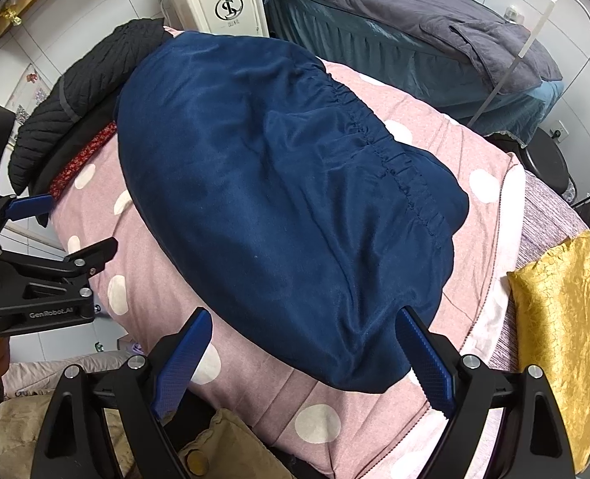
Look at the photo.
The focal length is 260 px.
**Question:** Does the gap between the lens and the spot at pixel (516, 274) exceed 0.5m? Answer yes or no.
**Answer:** no

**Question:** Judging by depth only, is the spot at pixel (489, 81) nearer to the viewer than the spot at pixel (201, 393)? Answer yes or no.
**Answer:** no

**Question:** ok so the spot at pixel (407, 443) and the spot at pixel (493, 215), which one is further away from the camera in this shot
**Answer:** The more distant is the spot at pixel (493, 215).

